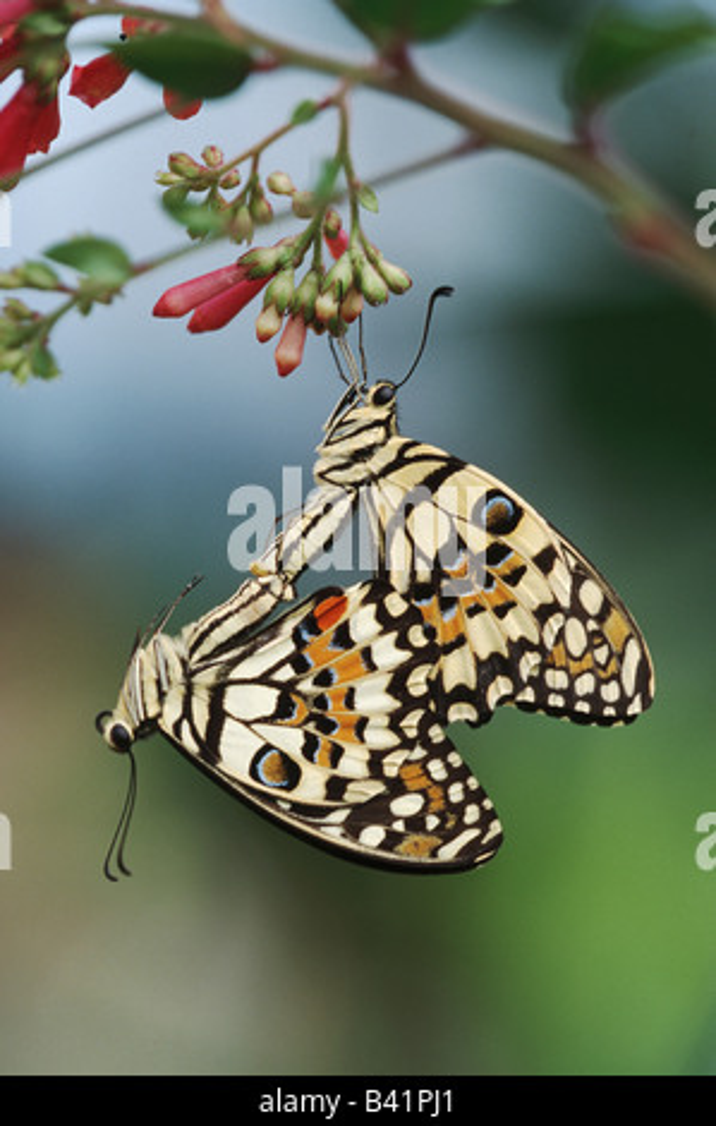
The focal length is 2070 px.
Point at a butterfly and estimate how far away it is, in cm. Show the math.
Pixel: (468, 571)
Edges: (324, 432), (635, 715)
Apparent size = sqrt((635 - 324)**2 + (715 - 432)**2) = 420 px
True size ~ 5.1 cm
Depth = focal length * true size / apparent size = 2070 * 5.1 / 420 = 25.1 cm
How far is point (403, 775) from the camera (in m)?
0.263
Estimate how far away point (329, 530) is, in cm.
24.9
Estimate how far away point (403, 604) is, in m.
0.253
